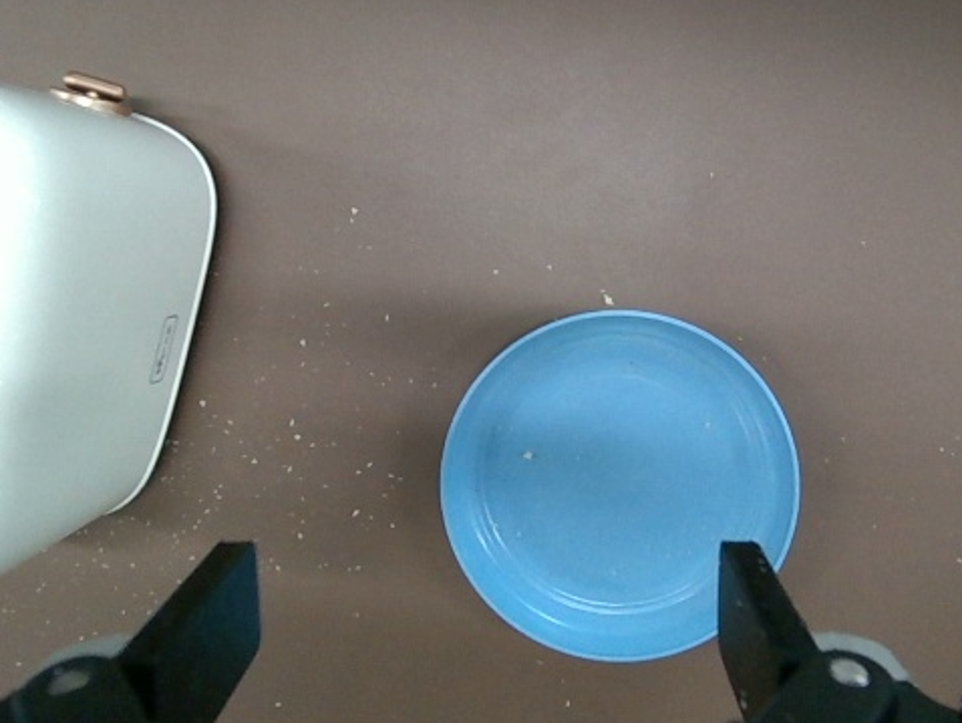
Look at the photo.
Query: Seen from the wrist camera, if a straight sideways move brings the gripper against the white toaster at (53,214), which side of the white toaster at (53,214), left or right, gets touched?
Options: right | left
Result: right
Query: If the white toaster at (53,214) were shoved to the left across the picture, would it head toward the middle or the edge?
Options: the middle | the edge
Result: the edge
